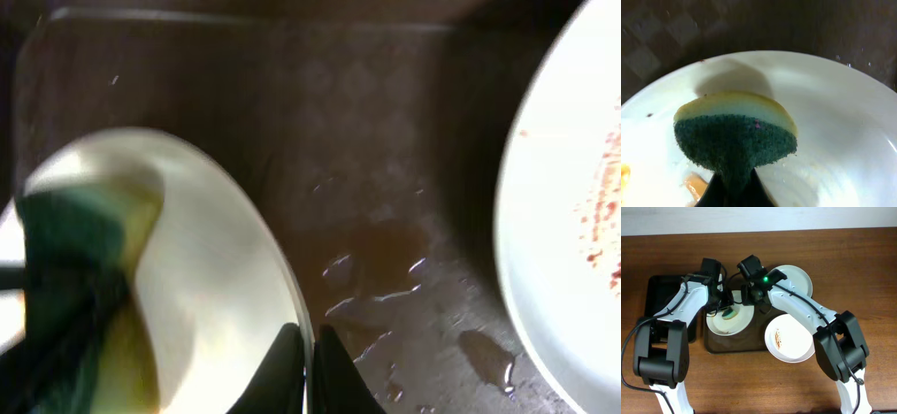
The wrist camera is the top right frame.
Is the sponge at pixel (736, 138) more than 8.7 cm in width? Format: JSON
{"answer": false}

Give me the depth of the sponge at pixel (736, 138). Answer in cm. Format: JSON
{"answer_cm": 6.8}

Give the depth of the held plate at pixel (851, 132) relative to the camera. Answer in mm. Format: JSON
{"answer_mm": 100}

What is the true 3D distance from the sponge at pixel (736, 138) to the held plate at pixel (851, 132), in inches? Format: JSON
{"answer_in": 2.7}

